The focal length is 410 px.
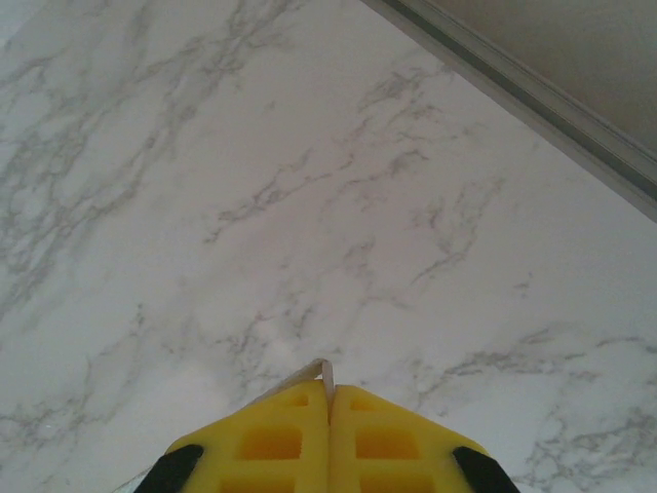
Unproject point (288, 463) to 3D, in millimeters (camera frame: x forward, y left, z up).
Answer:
(60, 6, -32)

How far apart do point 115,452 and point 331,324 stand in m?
0.167

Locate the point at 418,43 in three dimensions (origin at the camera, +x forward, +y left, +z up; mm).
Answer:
(278, -62, 143)

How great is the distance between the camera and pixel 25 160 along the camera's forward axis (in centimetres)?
35.8

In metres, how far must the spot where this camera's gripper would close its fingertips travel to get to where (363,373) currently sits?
0.144

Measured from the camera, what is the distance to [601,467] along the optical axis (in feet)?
0.625

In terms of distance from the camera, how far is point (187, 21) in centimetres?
34.6

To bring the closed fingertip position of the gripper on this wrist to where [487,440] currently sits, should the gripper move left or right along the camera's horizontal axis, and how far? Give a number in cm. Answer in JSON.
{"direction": "right", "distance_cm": 8.1}

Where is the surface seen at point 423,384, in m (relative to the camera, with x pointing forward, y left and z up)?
(0.221, -0.052, -0.074)

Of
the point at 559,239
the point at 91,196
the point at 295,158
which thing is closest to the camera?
the point at 559,239

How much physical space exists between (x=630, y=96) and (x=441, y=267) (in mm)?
142

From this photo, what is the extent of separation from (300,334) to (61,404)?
18.4cm

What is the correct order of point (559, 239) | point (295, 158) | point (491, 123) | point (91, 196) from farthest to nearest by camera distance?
point (91, 196), point (295, 158), point (491, 123), point (559, 239)

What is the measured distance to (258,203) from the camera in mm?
280

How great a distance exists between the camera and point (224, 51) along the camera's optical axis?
32.5 cm

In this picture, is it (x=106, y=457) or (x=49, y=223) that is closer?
(x=106, y=457)

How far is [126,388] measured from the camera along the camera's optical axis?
0.889 ft

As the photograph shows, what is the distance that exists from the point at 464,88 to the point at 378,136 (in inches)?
2.45

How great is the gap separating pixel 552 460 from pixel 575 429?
0.019 m

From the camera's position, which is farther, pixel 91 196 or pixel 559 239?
pixel 91 196

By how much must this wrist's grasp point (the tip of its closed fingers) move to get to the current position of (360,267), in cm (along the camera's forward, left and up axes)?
(15.5, -1.9, 2.5)

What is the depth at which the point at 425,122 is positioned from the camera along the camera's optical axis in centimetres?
26.1

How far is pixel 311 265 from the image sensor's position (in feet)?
0.844

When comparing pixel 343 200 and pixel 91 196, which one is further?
pixel 91 196

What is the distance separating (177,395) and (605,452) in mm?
240

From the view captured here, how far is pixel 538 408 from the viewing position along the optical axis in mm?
203

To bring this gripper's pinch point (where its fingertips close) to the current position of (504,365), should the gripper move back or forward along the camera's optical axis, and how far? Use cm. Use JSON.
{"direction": "forward", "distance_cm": 12.0}
